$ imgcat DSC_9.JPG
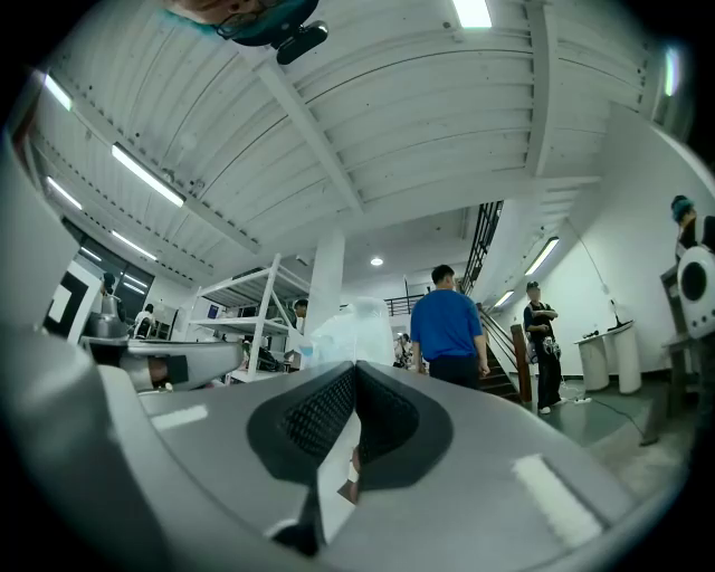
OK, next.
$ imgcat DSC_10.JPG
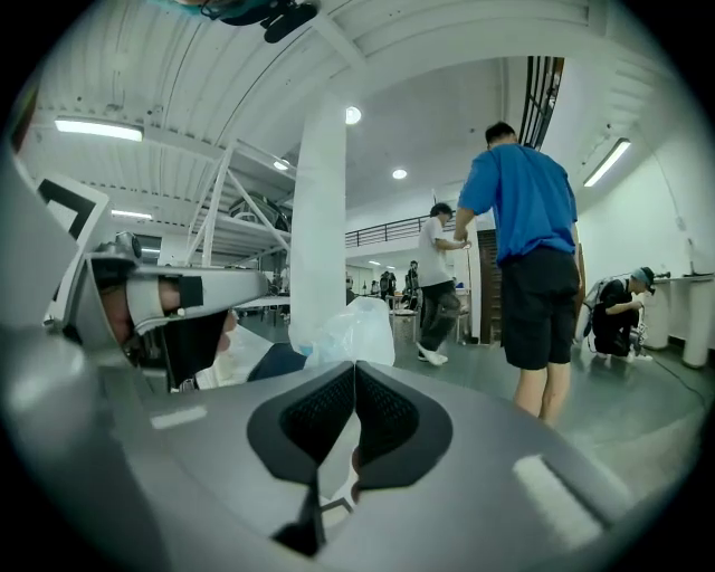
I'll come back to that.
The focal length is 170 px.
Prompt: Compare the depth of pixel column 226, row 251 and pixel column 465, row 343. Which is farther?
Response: Pixel column 465, row 343.

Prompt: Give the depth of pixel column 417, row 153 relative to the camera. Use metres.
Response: 4.46 m.

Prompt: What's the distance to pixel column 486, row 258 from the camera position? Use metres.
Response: 1.83 m.

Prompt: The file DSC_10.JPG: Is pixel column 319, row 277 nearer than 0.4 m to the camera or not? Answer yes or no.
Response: No.

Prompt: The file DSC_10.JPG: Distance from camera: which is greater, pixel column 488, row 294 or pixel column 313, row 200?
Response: Pixel column 488, row 294.

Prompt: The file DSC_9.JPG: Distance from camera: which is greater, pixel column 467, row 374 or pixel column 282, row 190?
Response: Pixel column 282, row 190.

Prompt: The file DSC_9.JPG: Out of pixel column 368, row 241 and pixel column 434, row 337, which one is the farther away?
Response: Pixel column 368, row 241.

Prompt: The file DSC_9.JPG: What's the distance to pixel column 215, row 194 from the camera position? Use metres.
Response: 1.64 m.

